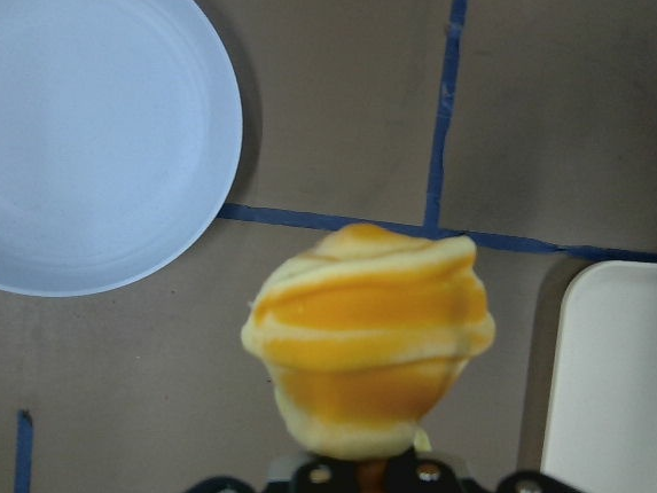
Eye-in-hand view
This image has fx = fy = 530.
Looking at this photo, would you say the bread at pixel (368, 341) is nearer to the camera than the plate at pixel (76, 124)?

yes

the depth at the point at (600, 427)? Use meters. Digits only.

0.379

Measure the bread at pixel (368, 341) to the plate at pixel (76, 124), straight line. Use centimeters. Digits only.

27.9

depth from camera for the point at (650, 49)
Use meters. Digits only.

0.350

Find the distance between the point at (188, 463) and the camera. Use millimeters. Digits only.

355

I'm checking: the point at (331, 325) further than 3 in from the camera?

yes

